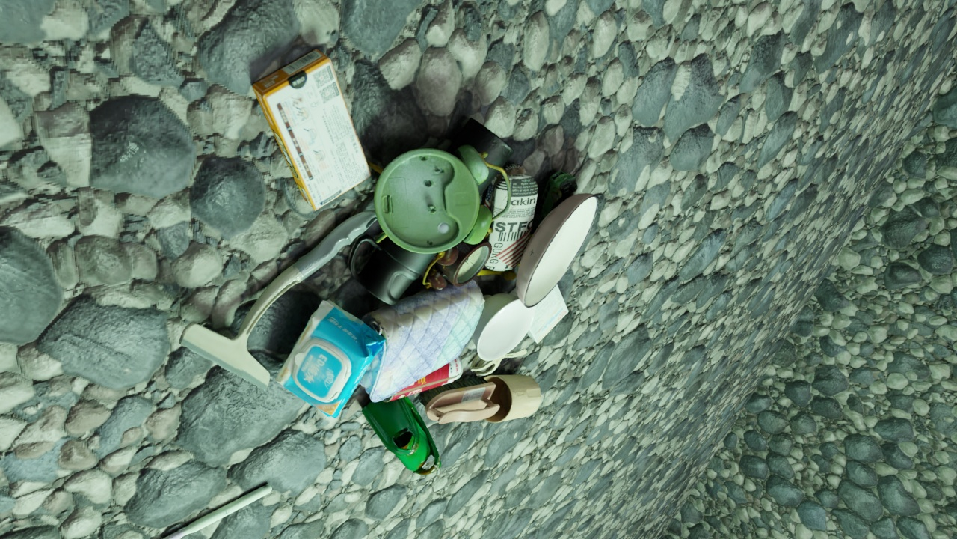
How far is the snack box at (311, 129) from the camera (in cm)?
69.3
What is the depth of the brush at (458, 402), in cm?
115.5
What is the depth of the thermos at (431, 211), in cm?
83.8
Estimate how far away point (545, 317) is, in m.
1.18
